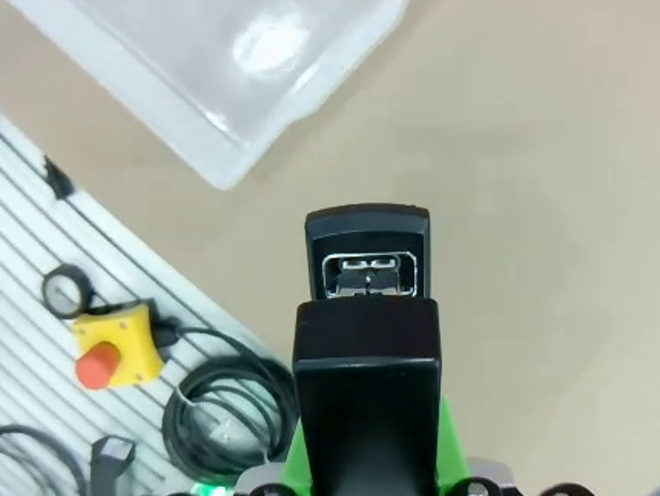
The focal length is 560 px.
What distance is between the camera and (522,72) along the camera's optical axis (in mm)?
368

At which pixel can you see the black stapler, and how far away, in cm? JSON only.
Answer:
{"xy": [369, 343], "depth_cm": 9.5}

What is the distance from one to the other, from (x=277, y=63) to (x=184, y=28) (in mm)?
73

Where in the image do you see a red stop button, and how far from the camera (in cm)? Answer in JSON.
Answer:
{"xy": [109, 349], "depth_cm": 51.8}

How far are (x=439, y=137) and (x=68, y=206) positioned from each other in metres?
0.395

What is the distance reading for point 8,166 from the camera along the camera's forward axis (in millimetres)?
543

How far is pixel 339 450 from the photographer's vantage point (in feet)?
0.338

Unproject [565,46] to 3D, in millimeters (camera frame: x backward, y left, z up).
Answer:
(-361, -167, 148)

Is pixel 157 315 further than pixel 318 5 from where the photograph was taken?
Yes

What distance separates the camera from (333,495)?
0.361 ft

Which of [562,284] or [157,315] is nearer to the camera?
[562,284]

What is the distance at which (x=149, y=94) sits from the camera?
0.344 metres

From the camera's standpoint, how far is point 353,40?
30.1 cm

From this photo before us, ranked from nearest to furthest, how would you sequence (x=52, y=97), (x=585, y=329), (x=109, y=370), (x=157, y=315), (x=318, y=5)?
(x=318, y=5) → (x=52, y=97) → (x=585, y=329) → (x=109, y=370) → (x=157, y=315)

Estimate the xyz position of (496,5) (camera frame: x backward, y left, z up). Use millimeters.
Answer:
(-356, -114, 172)

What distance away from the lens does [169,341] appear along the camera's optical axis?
1.833ft

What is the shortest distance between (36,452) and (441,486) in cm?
70.3

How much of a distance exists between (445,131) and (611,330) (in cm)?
21.7

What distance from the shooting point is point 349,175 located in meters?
0.395
